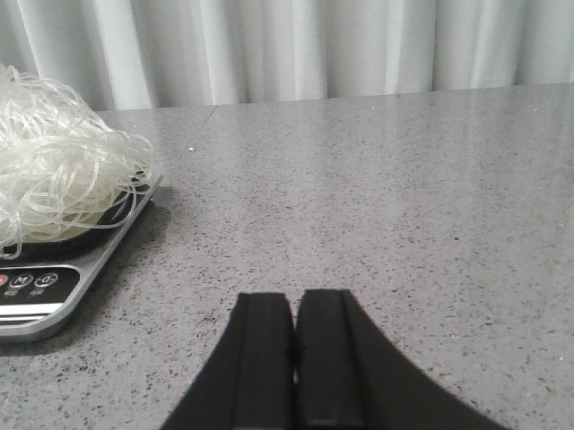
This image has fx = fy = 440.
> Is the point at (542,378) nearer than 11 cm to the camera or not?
no
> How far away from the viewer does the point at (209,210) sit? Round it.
~37 cm
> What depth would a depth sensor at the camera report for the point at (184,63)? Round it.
~70 cm
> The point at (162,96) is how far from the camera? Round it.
~72 cm
